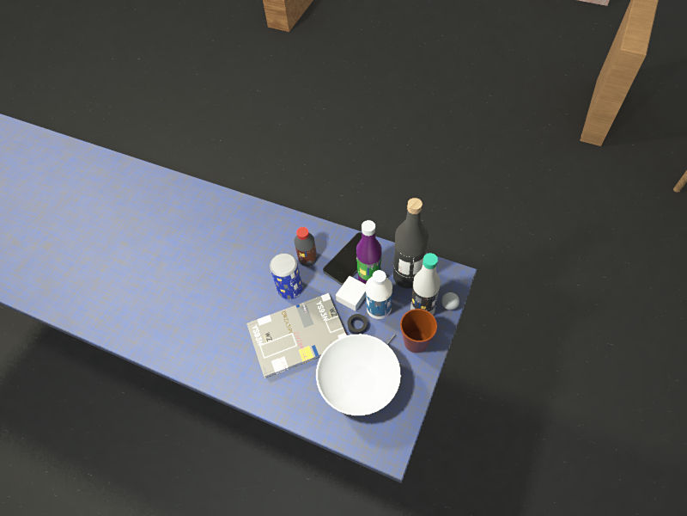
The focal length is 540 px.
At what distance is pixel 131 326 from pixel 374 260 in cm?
63.5

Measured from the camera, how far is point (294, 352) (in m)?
1.276

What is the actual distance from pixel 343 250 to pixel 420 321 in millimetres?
298

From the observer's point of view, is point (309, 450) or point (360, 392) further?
point (309, 450)

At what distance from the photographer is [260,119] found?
2767 millimetres

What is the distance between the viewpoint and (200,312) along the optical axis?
1.362 m

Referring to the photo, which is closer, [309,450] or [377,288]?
[377,288]

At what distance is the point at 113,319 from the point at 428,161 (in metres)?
1.664

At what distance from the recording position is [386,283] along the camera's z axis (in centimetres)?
122.9

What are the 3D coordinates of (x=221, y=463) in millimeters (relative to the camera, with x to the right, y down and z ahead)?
(-422, 712, 1867)

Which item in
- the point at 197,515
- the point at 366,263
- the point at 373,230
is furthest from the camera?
the point at 197,515

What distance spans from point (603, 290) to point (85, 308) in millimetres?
1865

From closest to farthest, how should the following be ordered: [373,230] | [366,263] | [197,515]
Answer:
[373,230]
[366,263]
[197,515]

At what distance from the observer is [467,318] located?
211.0cm

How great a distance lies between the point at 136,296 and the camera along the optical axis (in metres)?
1.398

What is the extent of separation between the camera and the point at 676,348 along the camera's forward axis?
6.565ft

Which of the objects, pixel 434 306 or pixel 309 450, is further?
pixel 309 450

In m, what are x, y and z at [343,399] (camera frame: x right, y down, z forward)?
(-0.001, 0.319, 1.213)

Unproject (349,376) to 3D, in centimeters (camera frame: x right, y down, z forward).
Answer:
(1.5, 27.4, 124.8)

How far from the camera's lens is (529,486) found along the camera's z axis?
69.95 inches

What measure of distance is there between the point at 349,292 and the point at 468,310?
937 mm

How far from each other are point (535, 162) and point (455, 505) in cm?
155.7

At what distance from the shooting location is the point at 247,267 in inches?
56.21
